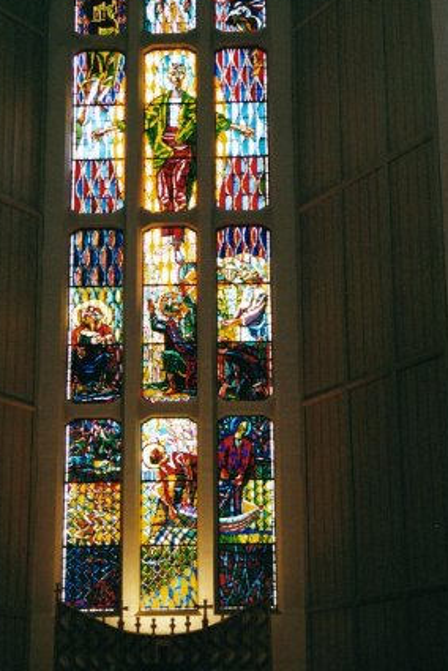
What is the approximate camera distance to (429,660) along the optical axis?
498 inches

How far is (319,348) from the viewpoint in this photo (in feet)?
47.6

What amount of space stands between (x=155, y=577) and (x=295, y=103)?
517cm

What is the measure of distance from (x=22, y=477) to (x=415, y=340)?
4.08m

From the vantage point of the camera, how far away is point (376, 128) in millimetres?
14330

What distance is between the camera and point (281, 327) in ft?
48.8

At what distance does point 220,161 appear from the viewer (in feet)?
51.2

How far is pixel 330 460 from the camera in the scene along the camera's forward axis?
14117 mm

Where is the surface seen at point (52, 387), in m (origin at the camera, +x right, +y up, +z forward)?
(-1.73, -0.53, 14.74)

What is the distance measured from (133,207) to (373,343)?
3129mm

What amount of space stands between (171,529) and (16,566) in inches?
62.2

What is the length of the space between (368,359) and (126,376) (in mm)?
2570

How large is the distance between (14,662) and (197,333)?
3734 mm

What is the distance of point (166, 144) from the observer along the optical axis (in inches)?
616

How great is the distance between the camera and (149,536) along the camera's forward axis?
47.6 ft

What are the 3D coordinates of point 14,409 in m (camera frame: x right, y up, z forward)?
(-2.06, -0.73, 14.39)

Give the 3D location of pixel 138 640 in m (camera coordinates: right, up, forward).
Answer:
(-0.81, -2.87, 13.79)

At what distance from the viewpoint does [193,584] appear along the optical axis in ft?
47.1
